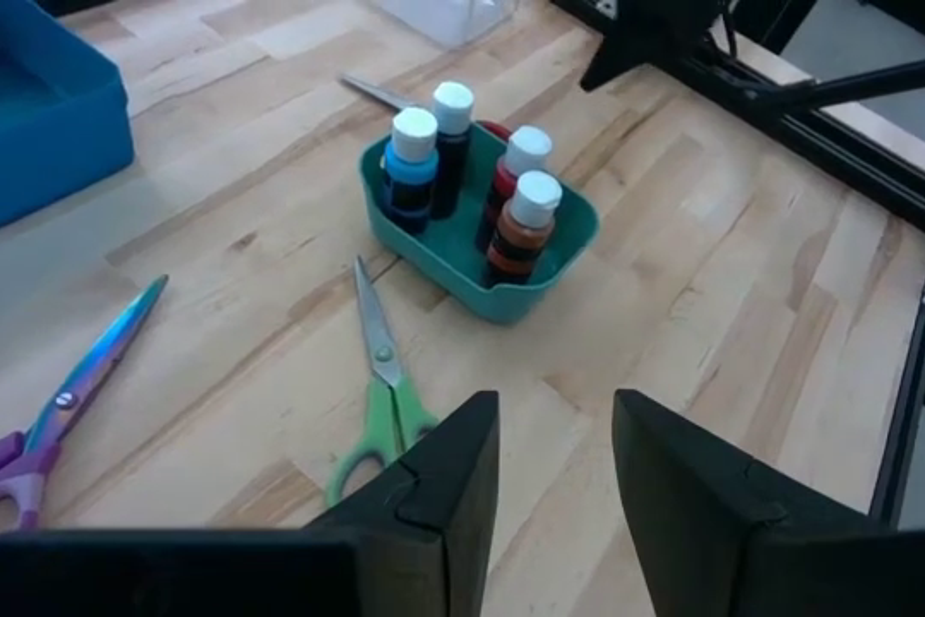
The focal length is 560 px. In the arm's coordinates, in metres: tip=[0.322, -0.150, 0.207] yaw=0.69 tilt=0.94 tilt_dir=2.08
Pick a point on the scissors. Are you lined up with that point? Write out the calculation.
Scissors: at (2, 472)
Spot straight below the gripper: (423, 571)
Offset right in the picture ≈ -0.206 m
Offset up in the picture ≈ 0.034 m
Picture right, in the arm's axes = (cos(yaw), sin(yaw)) = (cos(0.69), sin(0.69)) = (0.771, 0.637)
Picture up, in the arm's axes = (-sin(yaw), cos(yaw)) = (-0.637, 0.771)
Move = offset right * picture right + offset up * picture up = -0.206 * (0.771, 0.637) + 0.034 * (-0.637, 0.771) = (-0.180, -0.105) m
Target = tip + move = (0.322, -0.150) + (-0.180, -0.105) = (0.142, -0.255) m
Distance to move = sqrt((-0.180)^2 + (-0.105)^2) = 0.208 m
Lined up (within 0.02 m)? 0.208 >= 0.02, so no
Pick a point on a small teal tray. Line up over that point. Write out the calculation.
Small teal tray: at (444, 268)
Spot straight below the gripper: (423, 571)
Offset right in the picture ≈ -0.006 m (as if seen from straight overhead; perspective puts the point's pixel right of the landing spot)
Offset up in the picture ≈ 0.175 m
Picture right, in the arm's axes = (cos(yaw), sin(yaw)) = (cos(0.69), sin(0.69)) = (0.771, 0.637)
Picture up, in the arm's axes = (-sin(yaw), cos(yaw)) = (-0.637, 0.771)
Move = offset right * picture right + offset up * picture up = -0.006 * (0.771, 0.637) + 0.175 * (-0.637, 0.771) = (-0.116, 0.131) m
Target = tip + move = (0.322, -0.150) + (-0.116, 0.131) = (0.206, -0.019) m
Distance to move = sqrt((-0.116)^2 + 0.131^2) = 0.175 m
Already lined up (within 0.02 m)? 0.175 >= 0.02, so no
